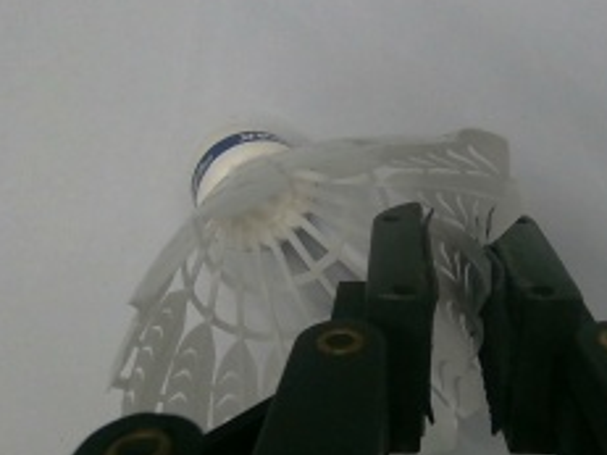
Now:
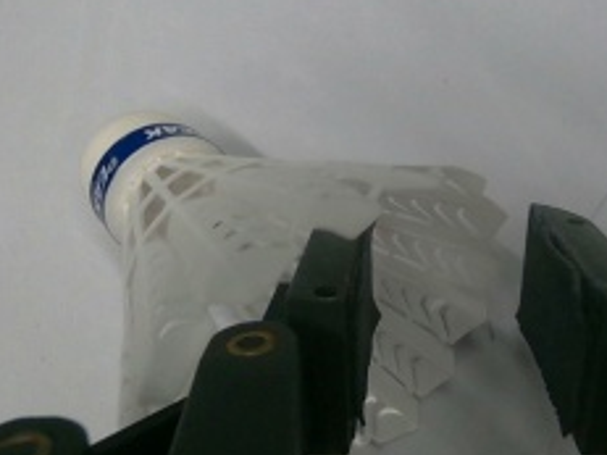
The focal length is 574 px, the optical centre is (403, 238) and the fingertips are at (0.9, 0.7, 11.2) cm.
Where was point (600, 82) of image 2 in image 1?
out of view
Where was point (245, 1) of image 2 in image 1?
[339, 30]
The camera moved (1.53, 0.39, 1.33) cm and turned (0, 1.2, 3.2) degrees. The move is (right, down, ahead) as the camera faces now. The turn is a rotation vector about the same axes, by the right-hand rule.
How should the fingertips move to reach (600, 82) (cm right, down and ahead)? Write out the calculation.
Match in image 1: out of view, so can't triangulate
Depth ≈ 12.3 cm
Right of the camera = (x − centre x) × depth ÷ focal length = (600 − 403) × 12.3 ÷ 574 = 4.2 cm
Down from the camera = (y − centre y) × depth ÷ focal length = (82 − 238) × 12.3 ÷ 574 = -3.3 cm
From the fingertips = (right, down, depth) − fingertips = (4.2, -3.3, 12.3) − (0.9, 0.7, 11.2) = (3.3, -4.0, 1.1) cm
Is that point where the fingertips would close? no
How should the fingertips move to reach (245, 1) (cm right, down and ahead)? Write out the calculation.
Match in image 1: (339, 30)
Lens distortion: small
Without the rotation = (339, 30) rotated by (0, -1.2, -3.2) degrees = (315, 34)
Parallax in x = 315 − 245 = 70 px
Pixels from centre = 315 − 403 = -88 px
Depth = (focal length × move right − pixels from centre × move ahead) ÷ parallax = (574 × 1.53 − (-88) × 1.33) ÷ 70 = (878.22 − (-117.04)) ÷ 70 = 995.26 ÷ 70 = 14.2 cm
Right of the camera = (x − centre x) × depth ÷ focal length = (245 − 403) × 14.2 ÷ 574 = -3.9 cm
Down from the camera = (y − centre y) × depth ÷ focal length = (1 − 238) × 14.2 ÷ 574 = -5.9 cm
From the fingertips = (right, down, depth) − fingertips = (-3.9, -5.9, 14.2) − (0.9, 0.7, 11.2) = (-4.8, -6.6, 3.0) cm
Is that point where the fingertips would close? no
